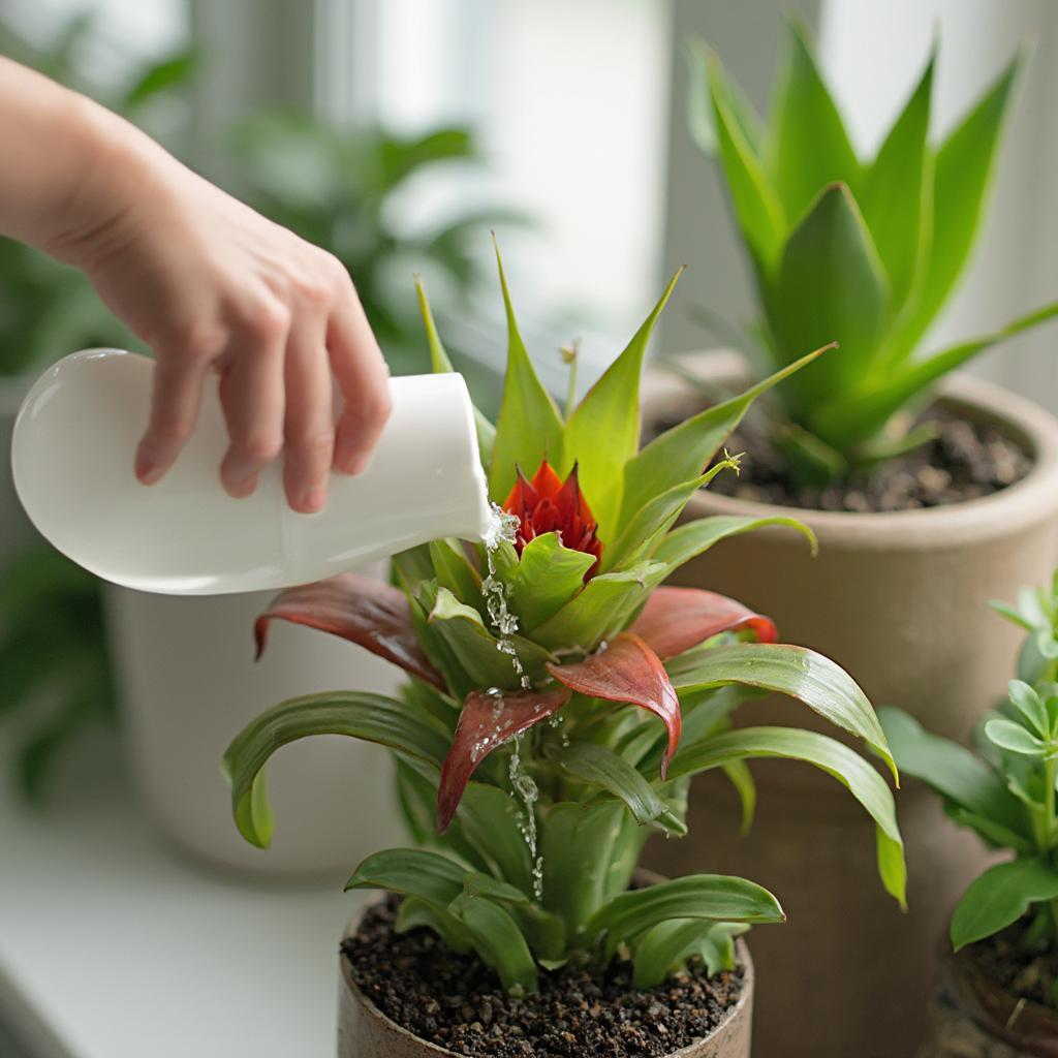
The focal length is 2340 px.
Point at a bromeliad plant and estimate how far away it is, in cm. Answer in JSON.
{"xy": [569, 695], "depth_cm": 88.4}
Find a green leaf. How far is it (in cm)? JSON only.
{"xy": [959, 200], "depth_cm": 109.3}
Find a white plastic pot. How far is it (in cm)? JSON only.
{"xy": [214, 703], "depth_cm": 117.2}
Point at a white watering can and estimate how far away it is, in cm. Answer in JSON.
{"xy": [193, 497], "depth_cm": 83.8}
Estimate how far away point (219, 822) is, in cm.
121.5
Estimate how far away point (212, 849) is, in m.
1.229
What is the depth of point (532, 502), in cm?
89.0
